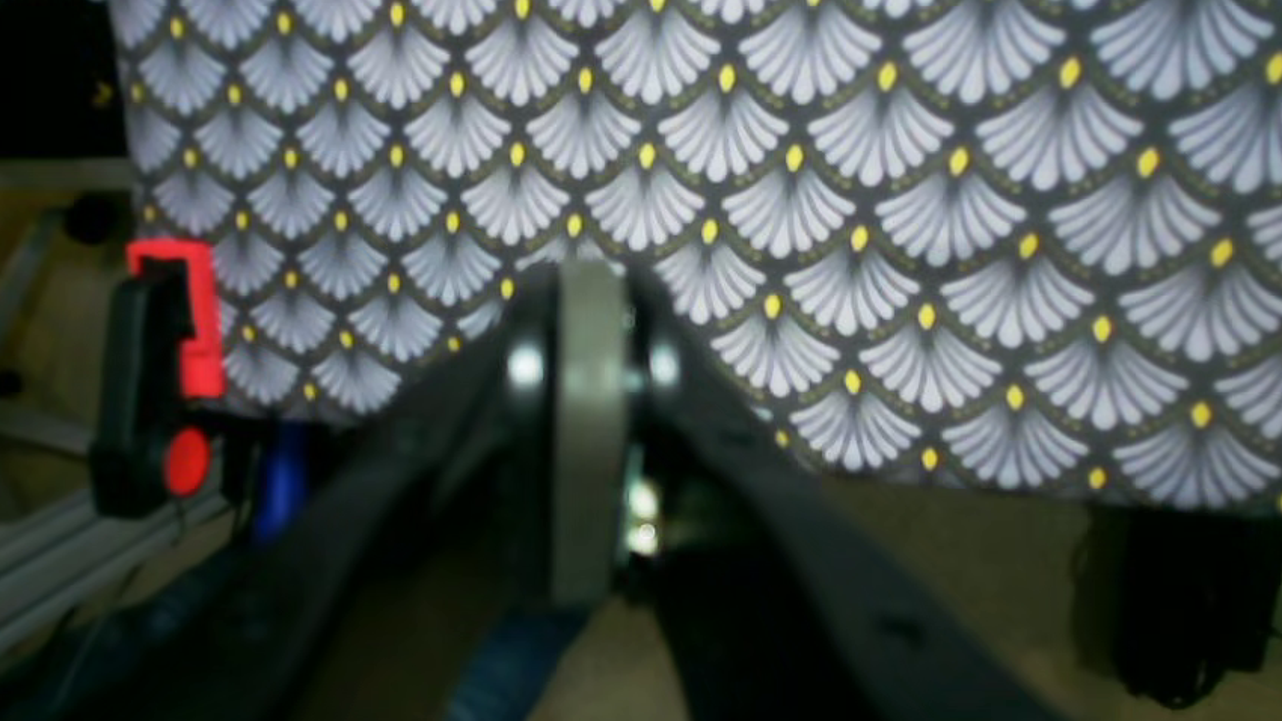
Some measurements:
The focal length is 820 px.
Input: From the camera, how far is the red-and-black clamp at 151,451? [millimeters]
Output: About 266mm
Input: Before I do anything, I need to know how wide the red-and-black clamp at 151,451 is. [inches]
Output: About 1.5in
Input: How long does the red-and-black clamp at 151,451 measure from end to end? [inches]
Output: About 3.6in
